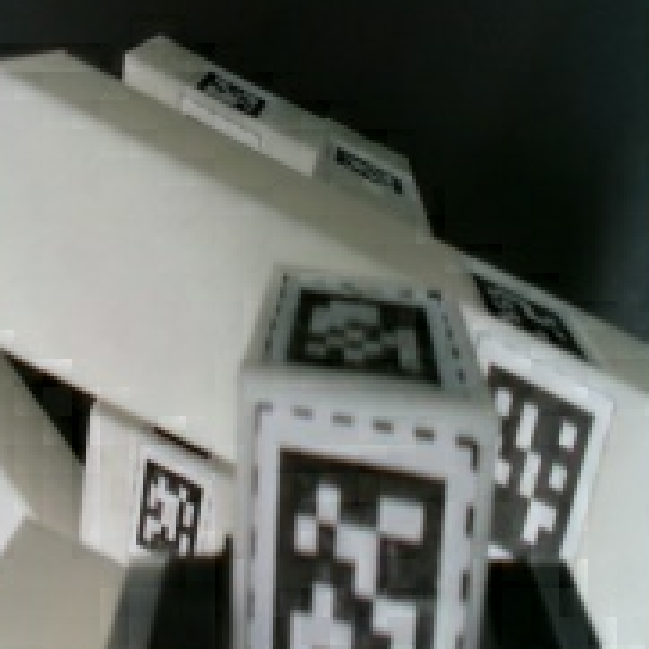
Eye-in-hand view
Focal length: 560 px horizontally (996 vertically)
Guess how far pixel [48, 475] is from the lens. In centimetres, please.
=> ~20.4 centimetres
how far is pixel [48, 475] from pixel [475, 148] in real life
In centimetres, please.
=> ~16.6 centimetres
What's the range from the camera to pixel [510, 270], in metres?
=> ~0.204 metres
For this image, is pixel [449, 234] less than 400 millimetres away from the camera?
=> Yes
